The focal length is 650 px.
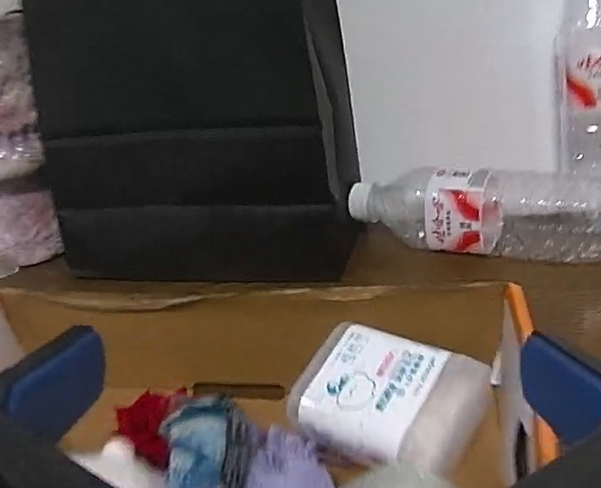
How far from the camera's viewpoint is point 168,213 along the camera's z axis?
0.534 meters

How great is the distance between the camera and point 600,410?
98 millimetres

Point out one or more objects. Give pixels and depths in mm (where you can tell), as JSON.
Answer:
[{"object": "clear cotton-swab box", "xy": [392, 394]}, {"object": "open cardboard box", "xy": [261, 315], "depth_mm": 372}, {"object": "black paper bag", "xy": [183, 92], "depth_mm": 490}]

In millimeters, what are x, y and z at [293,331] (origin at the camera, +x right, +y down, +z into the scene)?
(-4, 51, 373)

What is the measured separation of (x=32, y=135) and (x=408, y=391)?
0.442 metres

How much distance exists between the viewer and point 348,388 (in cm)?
31.4

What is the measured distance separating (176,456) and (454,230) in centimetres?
30.3

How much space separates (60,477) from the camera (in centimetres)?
6.6

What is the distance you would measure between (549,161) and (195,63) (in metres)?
0.323

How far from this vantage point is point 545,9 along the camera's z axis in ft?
1.628

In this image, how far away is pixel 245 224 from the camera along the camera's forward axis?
1.702ft

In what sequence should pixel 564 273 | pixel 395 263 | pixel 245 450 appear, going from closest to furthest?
pixel 245 450, pixel 564 273, pixel 395 263

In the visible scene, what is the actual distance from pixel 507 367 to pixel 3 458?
11.72 inches

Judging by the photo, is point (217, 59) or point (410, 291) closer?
point (410, 291)

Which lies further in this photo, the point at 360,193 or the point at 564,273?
the point at 360,193

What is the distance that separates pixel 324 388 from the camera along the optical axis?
317 mm

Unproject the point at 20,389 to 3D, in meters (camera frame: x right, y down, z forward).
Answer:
(-0.047, 0.025, 0.101)

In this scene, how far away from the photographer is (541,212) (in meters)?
0.474
